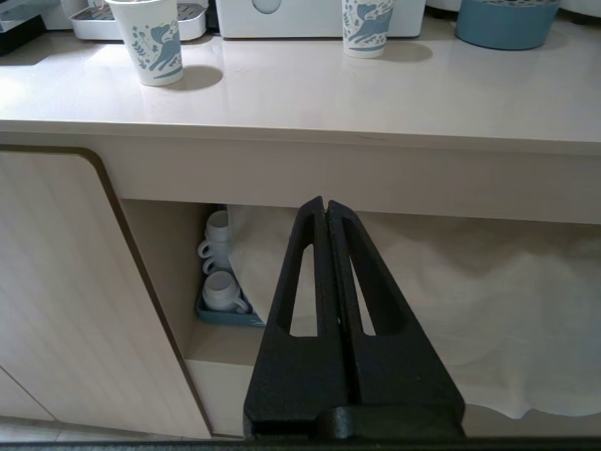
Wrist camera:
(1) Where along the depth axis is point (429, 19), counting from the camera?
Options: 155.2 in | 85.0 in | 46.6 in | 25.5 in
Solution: 25.5 in
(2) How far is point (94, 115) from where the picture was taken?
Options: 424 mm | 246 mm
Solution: 424 mm
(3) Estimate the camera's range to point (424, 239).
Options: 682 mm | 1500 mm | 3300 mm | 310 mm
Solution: 682 mm
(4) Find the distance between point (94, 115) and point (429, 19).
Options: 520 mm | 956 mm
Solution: 520 mm
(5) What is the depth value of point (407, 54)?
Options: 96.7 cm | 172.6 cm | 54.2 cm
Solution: 54.2 cm
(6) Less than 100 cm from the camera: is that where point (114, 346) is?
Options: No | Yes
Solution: Yes
